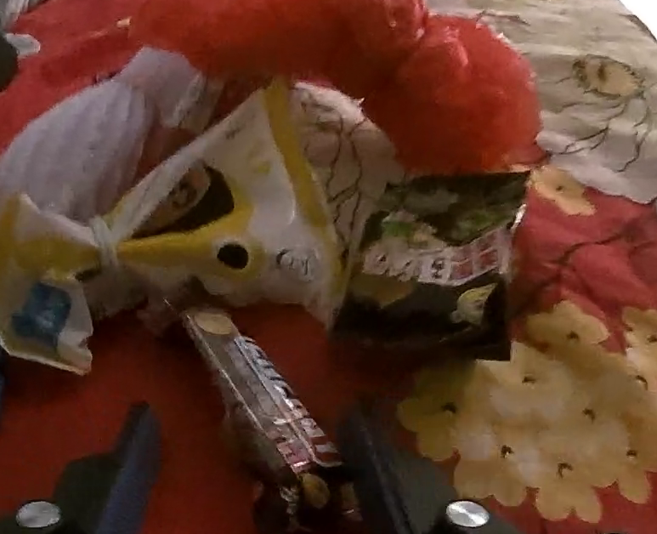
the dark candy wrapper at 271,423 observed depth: 11.0 cm.
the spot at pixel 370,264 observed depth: 14.1 cm.
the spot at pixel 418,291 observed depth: 13.0 cm.
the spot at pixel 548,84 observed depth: 23.3 cm.
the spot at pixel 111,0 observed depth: 34.0 cm.
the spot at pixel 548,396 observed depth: 12.7 cm.
